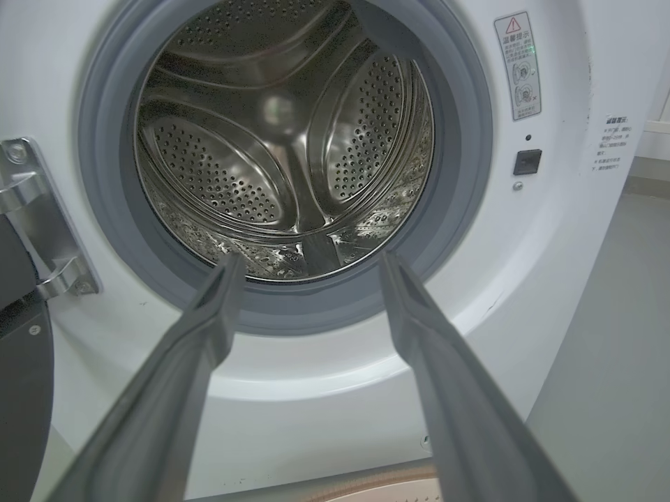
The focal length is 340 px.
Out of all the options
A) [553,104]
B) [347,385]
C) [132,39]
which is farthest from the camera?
[347,385]

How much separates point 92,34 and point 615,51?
0.373m

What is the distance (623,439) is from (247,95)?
2.772ft

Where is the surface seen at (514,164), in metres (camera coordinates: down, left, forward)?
(-0.077, -0.160, 0.312)

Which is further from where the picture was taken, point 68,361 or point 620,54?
point 68,361

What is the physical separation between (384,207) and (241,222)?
29.5cm

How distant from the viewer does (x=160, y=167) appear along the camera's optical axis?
623 mm

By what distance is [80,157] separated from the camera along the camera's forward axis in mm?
246

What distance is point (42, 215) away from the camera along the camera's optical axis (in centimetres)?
25.5

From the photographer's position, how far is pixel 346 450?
1.574 feet

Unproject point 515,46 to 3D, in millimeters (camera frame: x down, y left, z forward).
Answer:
(-155, -136, 258)

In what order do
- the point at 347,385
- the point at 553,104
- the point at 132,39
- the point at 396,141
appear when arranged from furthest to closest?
the point at 396,141 → the point at 347,385 → the point at 553,104 → the point at 132,39

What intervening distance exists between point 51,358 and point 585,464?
0.711 metres

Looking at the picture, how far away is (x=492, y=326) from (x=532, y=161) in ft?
0.593

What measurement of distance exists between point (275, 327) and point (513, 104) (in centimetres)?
30.3

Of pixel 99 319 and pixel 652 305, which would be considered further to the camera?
pixel 652 305

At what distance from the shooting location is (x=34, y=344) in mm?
244

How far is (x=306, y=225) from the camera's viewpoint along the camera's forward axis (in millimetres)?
738

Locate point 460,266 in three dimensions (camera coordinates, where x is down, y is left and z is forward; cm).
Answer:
(1.6, -13.0, 36.5)

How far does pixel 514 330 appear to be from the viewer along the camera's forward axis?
0.399 meters

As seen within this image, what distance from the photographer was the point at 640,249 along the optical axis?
102.0 cm

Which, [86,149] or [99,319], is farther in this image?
[99,319]

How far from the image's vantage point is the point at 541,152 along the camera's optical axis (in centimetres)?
30.8
